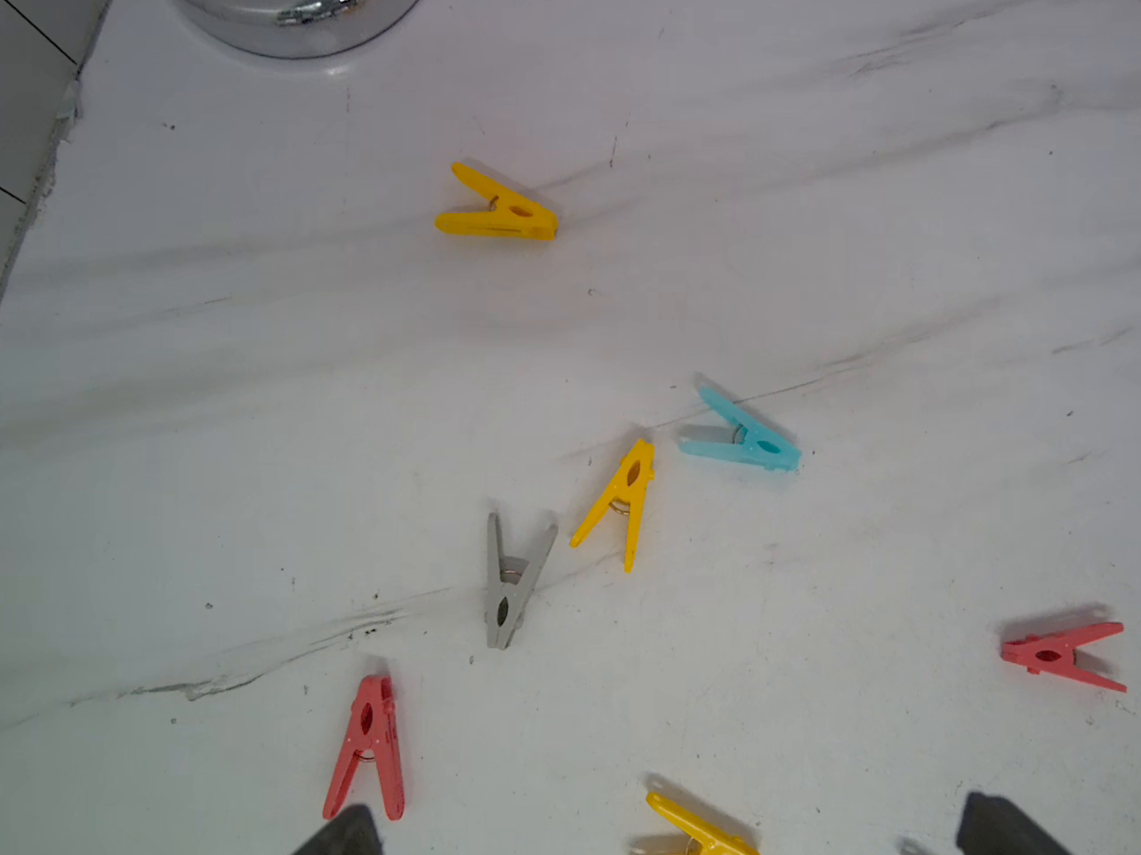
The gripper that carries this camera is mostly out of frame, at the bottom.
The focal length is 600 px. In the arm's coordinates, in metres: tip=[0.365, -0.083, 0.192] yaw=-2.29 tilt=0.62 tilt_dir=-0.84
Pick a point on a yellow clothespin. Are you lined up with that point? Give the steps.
Yellow clothespin: pixel (514, 214)
Where the gripper would land if it went straight down: (619, 662)
Offset right in the image ≈ -0.052 m
Offset up in the image ≈ 0.196 m
Image right, in the arm's axes = (cos(yaw), sin(yaw)) = (cos(-2.29), sin(-2.29)) = (-0.659, -0.752)
Image up, in the arm's axes = (-sin(yaw), cos(yaw)) = (0.752, -0.659)
Move = offset right * image right + offset up * image up = -0.052 * (-0.659, -0.752) + 0.196 * (0.752, -0.659) = (0.182, -0.090) m
New position = tip + move = (0.365, -0.083) + (0.182, -0.090) = (0.547, -0.173) m
Length of the move = sqrt(0.182^2 + (-0.090)^2) = 0.203 m
Lined up (within 0.02 m)? 0.203 >= 0.02, so no
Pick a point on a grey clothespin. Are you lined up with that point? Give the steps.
Grey clothespin: pixel (514, 574)
Where the gripper would land if it went straight down: (619, 662)
Offset right in the image ≈ -0.048 m
Offset up in the image ≈ 0.036 m
Image right, in the arm's axes = (cos(yaw), sin(yaw)) = (cos(-2.29), sin(-2.29)) = (-0.659, -0.752)
Image up, in the arm's axes = (-sin(yaw), cos(yaw)) = (0.752, -0.659)
Move = offset right * image right + offset up * image up = -0.048 * (-0.659, -0.752) + 0.036 * (0.752, -0.659) = (0.059, 0.012) m
New position = tip + move = (0.365, -0.083) + (0.059, 0.012) = (0.424, -0.071) m
Length of the move = sqrt(0.059^2 + 0.012^2) = 0.060 m
Lined up (within 0.02 m)? 0.060 >= 0.02, so no
